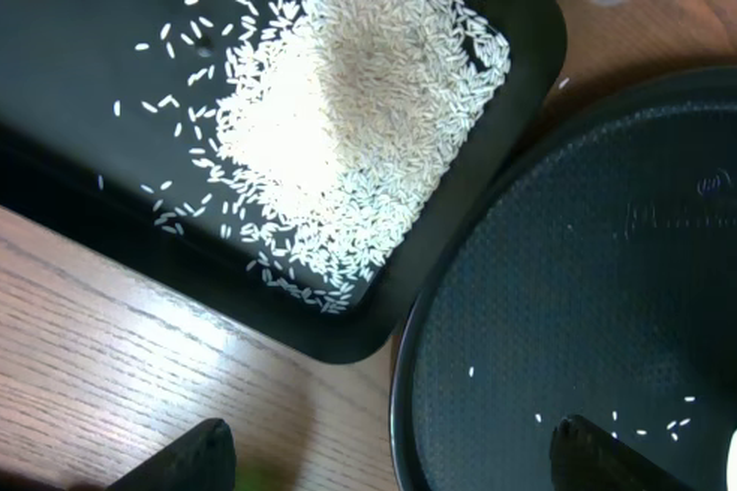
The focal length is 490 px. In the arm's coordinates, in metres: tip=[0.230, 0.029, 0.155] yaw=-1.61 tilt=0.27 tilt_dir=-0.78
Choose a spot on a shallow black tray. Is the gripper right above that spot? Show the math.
Shallow black tray: pixel (2, 90)
Where the gripper would land: (333, 256)
Error right in the picture ≈ -0.140 m
Error up in the picture ≈ 0.079 m
Picture right, in the arm's axes = (cos(yaw), sin(yaw)) = (cos(-1.61), sin(-1.61)) = (-0.039, -0.999)
Picture up, in the arm's axes = (-sin(yaw), cos(yaw)) = (0.999, -0.039)
Move = error right × picture right + error up × picture up = -0.140 × (-0.039, -0.999) + 0.079 × (0.999, -0.039) = (0.084, 0.137) m
Target = tip + move = (0.230, 0.029) + (0.084, 0.137) = (0.314, 0.166) m
Distance to move = √(0.084² + 0.137²) = 0.161 m
Lined up (within 0.02 m)? 0.161 ≥ 0.02, so no
